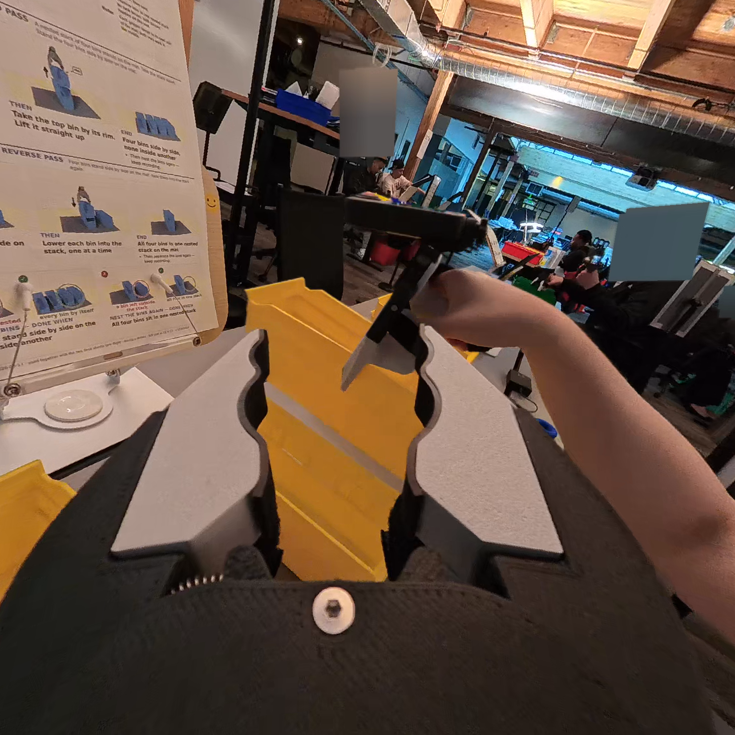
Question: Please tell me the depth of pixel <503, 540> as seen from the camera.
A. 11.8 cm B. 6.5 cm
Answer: B.

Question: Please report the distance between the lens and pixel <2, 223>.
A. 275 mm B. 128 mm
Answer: A.

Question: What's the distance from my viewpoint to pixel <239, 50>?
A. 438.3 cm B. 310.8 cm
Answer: A.

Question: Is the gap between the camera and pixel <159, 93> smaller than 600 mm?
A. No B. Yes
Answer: B.

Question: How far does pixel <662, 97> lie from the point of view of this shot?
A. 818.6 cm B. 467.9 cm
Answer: B.

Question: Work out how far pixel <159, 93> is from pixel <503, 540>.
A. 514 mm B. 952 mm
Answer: A.

